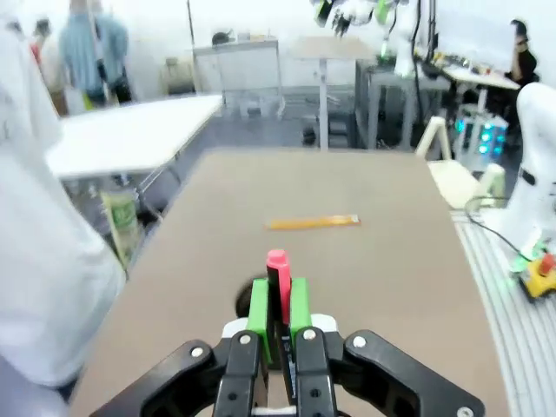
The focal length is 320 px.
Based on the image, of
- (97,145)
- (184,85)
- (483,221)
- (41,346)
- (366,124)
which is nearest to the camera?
(41,346)

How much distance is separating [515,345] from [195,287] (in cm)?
62.3

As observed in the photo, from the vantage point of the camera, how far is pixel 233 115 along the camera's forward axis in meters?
3.69

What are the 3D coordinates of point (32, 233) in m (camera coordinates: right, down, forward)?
(-0.409, 0.029, 0.409)

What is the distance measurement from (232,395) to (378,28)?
3.57 metres

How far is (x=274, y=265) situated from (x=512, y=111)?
3190 mm

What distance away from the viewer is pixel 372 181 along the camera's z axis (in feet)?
2.27

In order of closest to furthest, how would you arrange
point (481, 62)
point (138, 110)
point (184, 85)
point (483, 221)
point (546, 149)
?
point (546, 149)
point (483, 221)
point (138, 110)
point (481, 62)
point (184, 85)

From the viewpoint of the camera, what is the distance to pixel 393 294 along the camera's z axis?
45.2 centimetres

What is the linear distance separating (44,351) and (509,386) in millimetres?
859

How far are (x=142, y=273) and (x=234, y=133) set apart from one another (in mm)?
2954

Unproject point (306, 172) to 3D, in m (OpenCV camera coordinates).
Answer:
(0.064, -0.103, 0.740)

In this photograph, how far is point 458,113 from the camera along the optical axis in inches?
84.37

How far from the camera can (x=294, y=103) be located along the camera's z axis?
12.606 ft

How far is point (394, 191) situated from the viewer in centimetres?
66.0

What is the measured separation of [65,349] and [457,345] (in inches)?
26.41

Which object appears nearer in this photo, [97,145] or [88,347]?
[88,347]

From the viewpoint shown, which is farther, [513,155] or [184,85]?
[184,85]

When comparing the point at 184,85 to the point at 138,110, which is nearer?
the point at 138,110

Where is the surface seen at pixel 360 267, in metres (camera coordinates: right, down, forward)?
(0.133, 0.084, 0.503)

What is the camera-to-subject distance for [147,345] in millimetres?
414

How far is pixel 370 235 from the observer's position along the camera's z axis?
1.830 feet

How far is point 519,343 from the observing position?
1.517 ft
